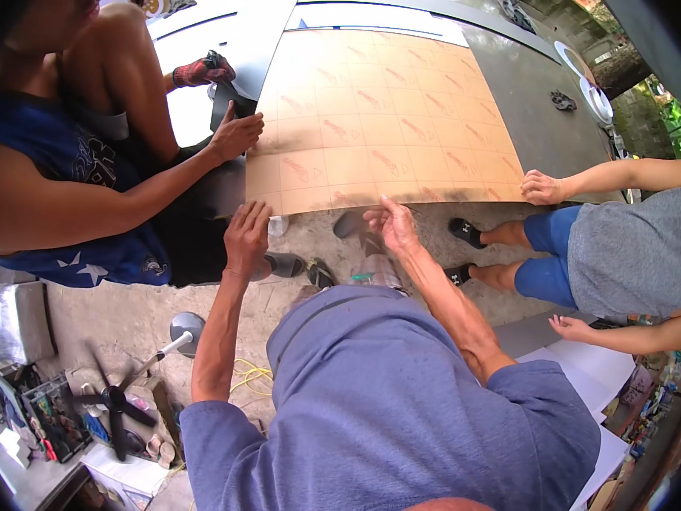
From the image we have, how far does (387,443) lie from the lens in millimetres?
171

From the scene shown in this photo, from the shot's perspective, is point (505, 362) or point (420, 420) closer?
point (420, 420)

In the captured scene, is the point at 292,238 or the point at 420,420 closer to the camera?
the point at 420,420

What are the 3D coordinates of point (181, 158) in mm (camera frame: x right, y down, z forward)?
(-337, -209, 455)

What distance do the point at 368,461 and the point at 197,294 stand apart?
1386 millimetres

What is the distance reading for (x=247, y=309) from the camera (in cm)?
131.6

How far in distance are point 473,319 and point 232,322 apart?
429 millimetres

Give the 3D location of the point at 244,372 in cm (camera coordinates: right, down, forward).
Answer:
(-53.5, 65.0, 128.8)

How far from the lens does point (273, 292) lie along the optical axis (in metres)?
1.337

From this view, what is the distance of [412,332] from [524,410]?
0.629 ft

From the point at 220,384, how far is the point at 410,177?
1.846 feet

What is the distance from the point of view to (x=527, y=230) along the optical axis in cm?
83.2

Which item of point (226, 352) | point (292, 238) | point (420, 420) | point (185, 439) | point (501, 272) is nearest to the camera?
point (420, 420)

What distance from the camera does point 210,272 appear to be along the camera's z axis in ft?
2.035

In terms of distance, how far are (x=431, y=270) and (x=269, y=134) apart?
0.459 meters

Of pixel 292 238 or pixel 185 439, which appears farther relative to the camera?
pixel 292 238

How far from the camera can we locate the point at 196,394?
0.327 m

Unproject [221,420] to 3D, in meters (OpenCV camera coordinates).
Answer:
(-0.154, 0.212, 0.262)

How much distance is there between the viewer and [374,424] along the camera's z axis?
7.78 inches

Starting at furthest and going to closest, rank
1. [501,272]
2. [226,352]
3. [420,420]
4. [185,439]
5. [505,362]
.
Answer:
[501,272] > [226,352] > [505,362] > [185,439] > [420,420]

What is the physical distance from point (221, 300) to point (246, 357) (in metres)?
1.017

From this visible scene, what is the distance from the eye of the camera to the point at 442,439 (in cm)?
16.5

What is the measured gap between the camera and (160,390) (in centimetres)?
115.6
